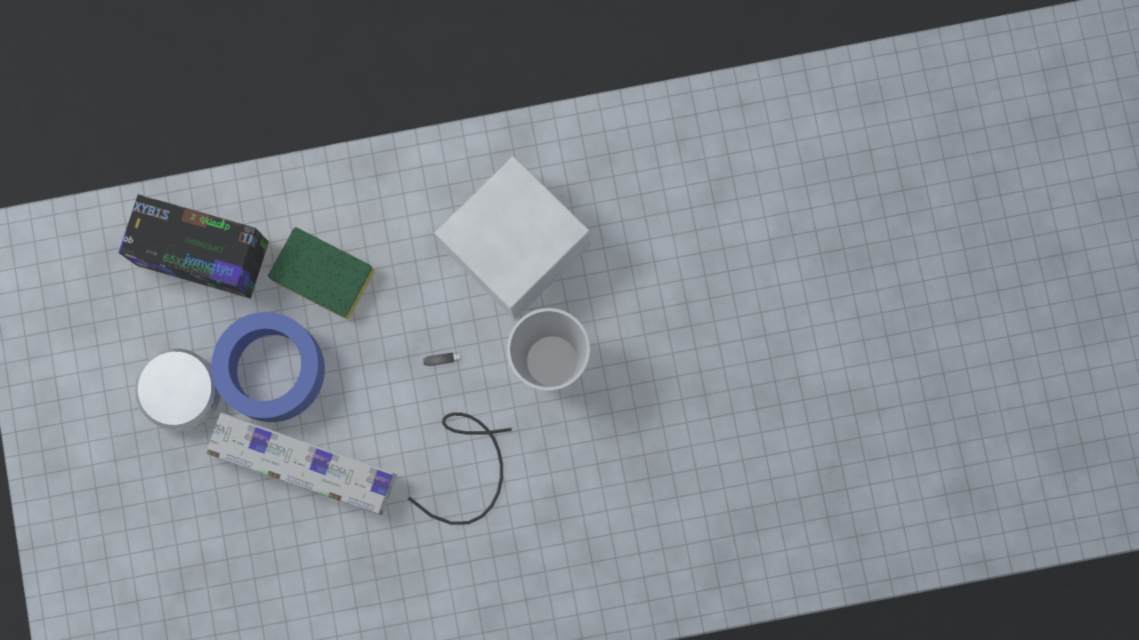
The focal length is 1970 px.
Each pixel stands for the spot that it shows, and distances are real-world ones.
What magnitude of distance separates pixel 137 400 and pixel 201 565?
0.610 ft

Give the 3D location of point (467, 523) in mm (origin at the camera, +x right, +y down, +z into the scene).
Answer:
(-107, 213, 2059)

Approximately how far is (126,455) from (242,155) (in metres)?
0.820

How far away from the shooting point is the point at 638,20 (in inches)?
111.14

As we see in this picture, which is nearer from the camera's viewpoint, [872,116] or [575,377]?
[575,377]

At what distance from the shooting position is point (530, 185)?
6.660ft

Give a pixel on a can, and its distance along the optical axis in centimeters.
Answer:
(176, 389), 205.7 centimeters

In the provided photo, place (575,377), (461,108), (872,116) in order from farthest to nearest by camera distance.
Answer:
(461,108)
(872,116)
(575,377)

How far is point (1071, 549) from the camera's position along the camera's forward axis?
2.040 meters

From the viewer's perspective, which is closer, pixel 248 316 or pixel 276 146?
pixel 248 316

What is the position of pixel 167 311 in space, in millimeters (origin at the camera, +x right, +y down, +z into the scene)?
(-430, -9, 2106)

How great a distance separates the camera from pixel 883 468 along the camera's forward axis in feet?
6.752

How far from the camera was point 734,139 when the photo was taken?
2.115 meters

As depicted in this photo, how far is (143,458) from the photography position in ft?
6.834

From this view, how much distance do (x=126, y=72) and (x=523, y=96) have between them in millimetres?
574

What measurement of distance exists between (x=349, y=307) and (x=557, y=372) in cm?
23.0

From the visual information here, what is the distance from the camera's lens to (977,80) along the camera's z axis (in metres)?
2.117

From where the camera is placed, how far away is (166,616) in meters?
2.058
